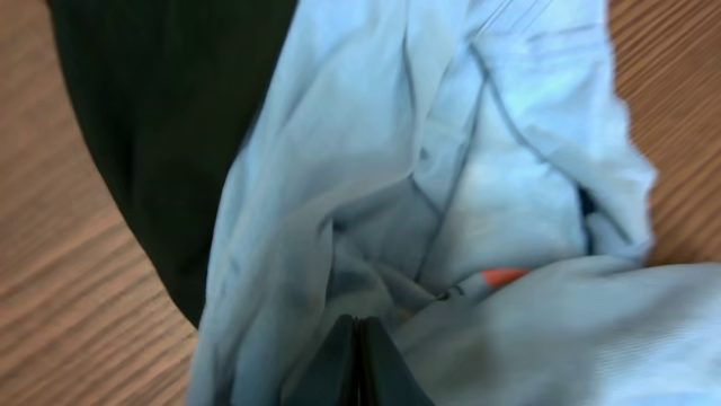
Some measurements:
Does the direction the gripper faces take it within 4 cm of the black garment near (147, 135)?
no
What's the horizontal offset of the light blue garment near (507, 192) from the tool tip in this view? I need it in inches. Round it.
From here, 3 in to the right.
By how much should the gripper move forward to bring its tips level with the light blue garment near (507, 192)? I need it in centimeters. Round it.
Close to 8 cm.
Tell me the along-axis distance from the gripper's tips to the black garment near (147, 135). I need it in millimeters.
The black garment near (147, 135) is 61 mm ahead.
